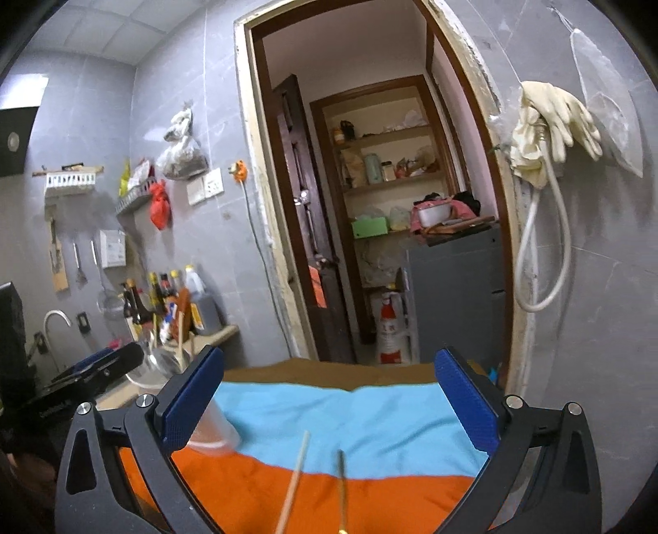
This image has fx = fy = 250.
Which is farther away in this picture, point (205, 304) or the doorway at (370, 205)? doorway at (370, 205)
Judging from the image, how far is point (368, 95) from the doorway at (370, 205)? I need it in mm. Leave out the unit. 924
Point (458, 325) is how far from point (379, 433)? I need it in mm. Leave out the unit. 874
